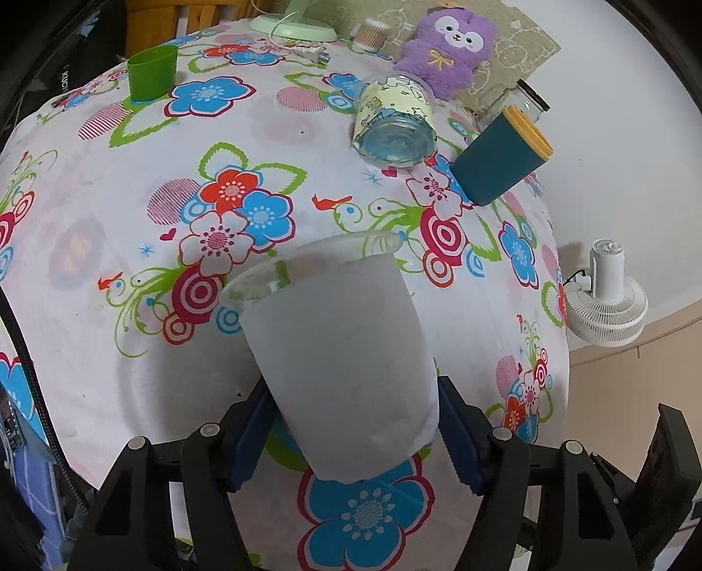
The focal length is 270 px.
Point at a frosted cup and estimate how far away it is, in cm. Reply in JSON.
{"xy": [330, 322], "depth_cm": 7.7}
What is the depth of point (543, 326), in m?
0.240
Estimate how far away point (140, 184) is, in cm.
12.0
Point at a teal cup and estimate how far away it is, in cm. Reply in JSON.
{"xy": [510, 149], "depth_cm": 18.6}
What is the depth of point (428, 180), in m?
0.225
